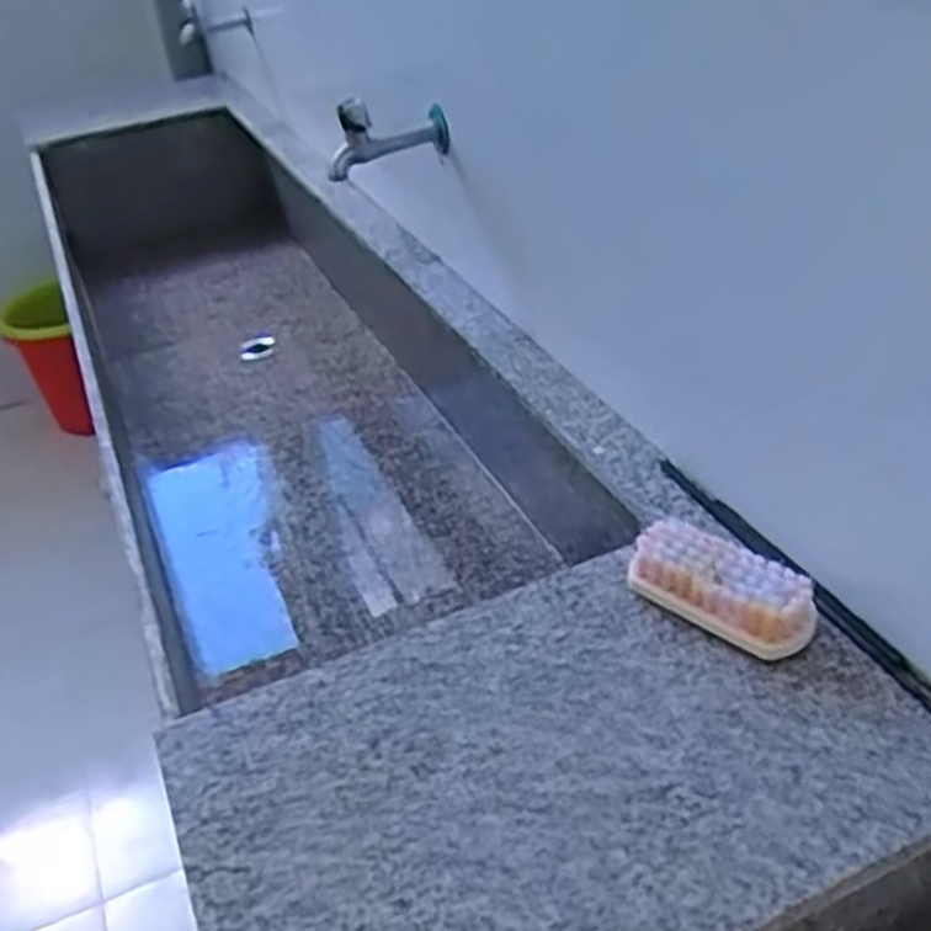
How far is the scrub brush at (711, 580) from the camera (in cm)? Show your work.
Opposite edges: (636, 540), (815, 631)
Real size across the view ≈ 12.1 cm
Size in pixels = sqrt((815 - 636)^2 + (631 - 540)^2) = 201 px
Focal length ≈ 960 px
Depth = focal length * real size / size in pixels = 960 * 12.1 / 201 = 57.8 cm
